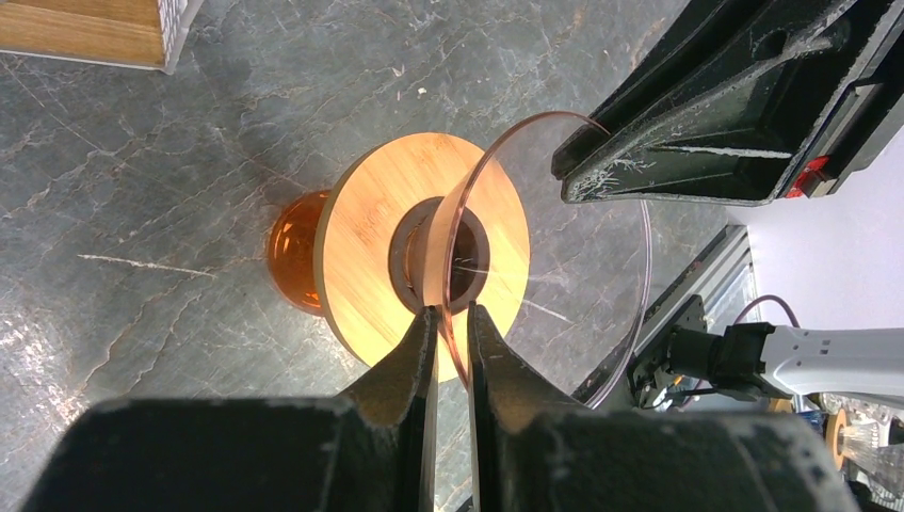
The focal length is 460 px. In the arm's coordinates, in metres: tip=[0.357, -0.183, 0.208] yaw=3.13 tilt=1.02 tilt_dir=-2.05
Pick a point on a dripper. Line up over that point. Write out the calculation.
Dripper: pixel (367, 235)
Where the gripper would land: (369, 297)
Gap right in the picture ≈ -0.001 m
Gap up in the picture ≈ 0.027 m
Picture right, in the arm's axes = (cos(yaw), sin(yaw)) = (cos(3.13), sin(3.13)) = (-1.000, 0.012)
Picture up, in the arm's axes = (-sin(yaw), cos(yaw)) = (-0.012, -1.000)
Move = gap right * picture right + gap up * picture up = -0.001 * (-1.000, 0.012) + 0.027 * (-0.012, -1.000) = (0.001, -0.027) m
Goal = tip + move = (0.357, -0.183) + (0.001, -0.027) = (0.358, -0.210) m
Length of the move = sqrt(0.001^2 + (-0.027)^2) = 0.027 m
Lined up to begin with (within 0.02 m)? 0.027 >= 0.02, so no
